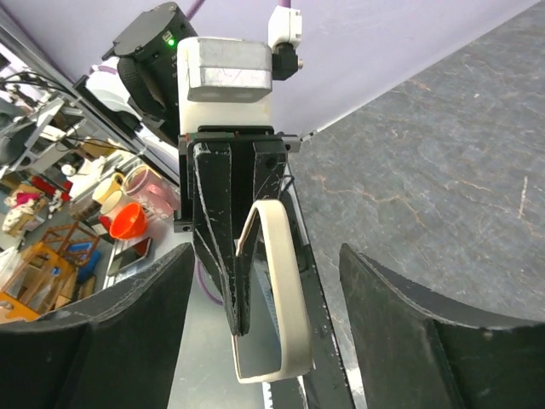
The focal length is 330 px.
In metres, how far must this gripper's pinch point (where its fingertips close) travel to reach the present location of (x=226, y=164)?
0.07

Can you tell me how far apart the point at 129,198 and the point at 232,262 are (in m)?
0.84

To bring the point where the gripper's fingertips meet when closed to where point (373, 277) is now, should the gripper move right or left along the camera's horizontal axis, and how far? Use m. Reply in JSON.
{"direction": "right", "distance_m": 0.034}

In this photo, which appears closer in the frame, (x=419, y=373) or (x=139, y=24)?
(x=419, y=373)

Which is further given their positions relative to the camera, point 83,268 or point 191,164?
point 83,268

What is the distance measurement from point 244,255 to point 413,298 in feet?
0.46

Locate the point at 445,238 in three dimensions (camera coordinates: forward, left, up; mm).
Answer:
(475, -251, -47)

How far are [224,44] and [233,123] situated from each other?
0.06 meters

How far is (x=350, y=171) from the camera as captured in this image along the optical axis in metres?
0.65

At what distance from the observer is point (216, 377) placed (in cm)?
54.5

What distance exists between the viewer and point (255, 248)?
21.2 cm

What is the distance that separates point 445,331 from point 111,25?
30.49 inches

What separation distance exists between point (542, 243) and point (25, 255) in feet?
9.66

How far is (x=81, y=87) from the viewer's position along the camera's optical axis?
47.4cm

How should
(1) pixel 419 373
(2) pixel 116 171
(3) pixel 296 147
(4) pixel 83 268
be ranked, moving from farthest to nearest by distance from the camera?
1. (4) pixel 83 268
2. (2) pixel 116 171
3. (3) pixel 296 147
4. (1) pixel 419 373

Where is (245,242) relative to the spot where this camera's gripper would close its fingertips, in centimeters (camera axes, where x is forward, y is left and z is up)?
(6.3, 1.4, -0.3)

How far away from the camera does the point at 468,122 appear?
56.5 centimetres

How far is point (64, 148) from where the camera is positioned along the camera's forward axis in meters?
0.78

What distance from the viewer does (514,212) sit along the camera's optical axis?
17.48 inches

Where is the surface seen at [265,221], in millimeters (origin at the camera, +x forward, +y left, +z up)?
(140, 2, -7)

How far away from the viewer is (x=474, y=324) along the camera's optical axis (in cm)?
6.4

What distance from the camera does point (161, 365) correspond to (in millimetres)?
105

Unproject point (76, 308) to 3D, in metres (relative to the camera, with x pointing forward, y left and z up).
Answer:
(0.081, 0.048, -0.025)

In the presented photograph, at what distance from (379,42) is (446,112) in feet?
0.76

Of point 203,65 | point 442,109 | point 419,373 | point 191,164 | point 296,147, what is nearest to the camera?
point 419,373

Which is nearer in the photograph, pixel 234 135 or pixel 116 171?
pixel 234 135

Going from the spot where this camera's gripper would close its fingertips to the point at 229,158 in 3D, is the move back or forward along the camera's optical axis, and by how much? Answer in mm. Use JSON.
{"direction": "forward", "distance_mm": 47}
